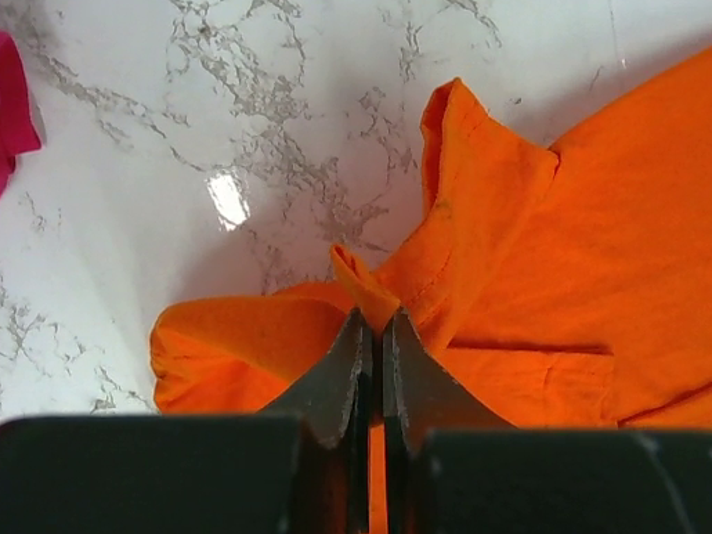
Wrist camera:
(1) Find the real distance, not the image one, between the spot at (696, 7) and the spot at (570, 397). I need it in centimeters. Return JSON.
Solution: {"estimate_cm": 20.7}
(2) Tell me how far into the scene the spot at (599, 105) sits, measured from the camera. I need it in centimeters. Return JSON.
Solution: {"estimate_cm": 25.5}
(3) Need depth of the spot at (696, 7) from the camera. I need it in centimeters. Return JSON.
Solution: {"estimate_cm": 24.3}
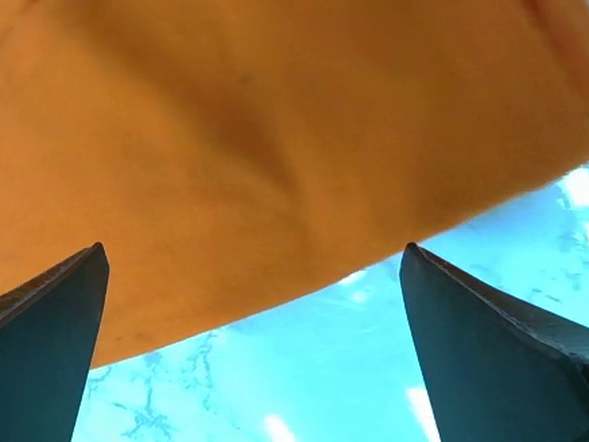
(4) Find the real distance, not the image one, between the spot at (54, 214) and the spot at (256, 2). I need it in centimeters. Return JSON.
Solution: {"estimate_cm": 11.7}
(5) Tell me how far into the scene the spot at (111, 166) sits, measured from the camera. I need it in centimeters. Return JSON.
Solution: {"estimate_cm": 18.4}
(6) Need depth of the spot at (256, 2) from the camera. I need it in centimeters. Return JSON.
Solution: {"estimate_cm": 14.6}
